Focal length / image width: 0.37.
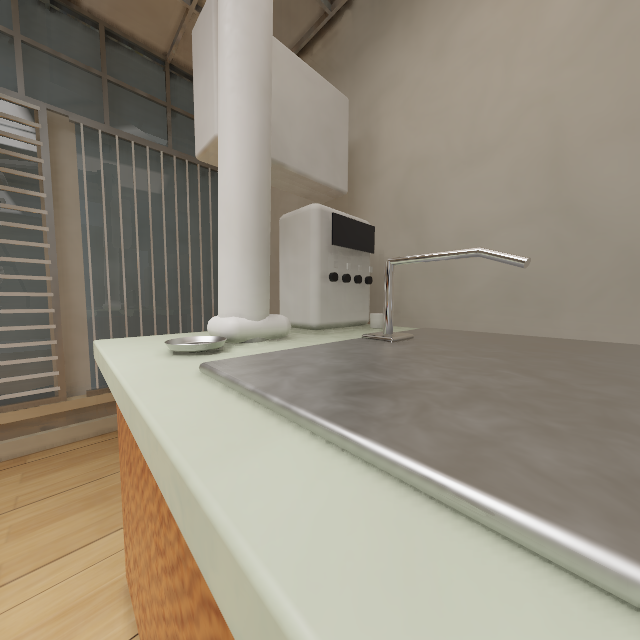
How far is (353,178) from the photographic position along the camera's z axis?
186.7cm

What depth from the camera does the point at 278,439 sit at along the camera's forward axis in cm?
27.5

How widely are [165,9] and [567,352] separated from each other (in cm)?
313.5

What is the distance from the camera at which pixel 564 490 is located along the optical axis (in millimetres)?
175

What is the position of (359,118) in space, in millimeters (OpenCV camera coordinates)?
(271, -1382, 1805)

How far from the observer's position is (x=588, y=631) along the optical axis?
11.7 centimetres

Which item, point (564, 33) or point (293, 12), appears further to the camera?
point (293, 12)

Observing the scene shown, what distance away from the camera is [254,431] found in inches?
11.49

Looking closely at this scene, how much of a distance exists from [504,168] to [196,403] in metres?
1.587

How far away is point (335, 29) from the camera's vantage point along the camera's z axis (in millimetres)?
1917

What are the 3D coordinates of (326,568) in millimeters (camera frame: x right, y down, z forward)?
(4, 135, 143)

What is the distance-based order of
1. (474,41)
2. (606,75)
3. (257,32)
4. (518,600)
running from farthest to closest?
(474,41) → (606,75) → (257,32) → (518,600)

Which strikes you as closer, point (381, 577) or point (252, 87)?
point (381, 577)

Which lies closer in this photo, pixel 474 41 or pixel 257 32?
pixel 257 32

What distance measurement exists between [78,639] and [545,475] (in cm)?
144.3

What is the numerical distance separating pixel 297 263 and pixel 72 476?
188.3cm

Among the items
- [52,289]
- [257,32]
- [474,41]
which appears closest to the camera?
[257,32]

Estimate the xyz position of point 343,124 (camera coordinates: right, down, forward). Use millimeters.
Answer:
(138, -1146, 1543)

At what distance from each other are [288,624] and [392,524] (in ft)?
0.263

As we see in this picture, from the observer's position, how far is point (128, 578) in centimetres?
94.0

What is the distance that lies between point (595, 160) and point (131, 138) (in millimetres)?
2924

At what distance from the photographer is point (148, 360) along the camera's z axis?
2.058 ft

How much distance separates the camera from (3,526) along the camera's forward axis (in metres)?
1.245
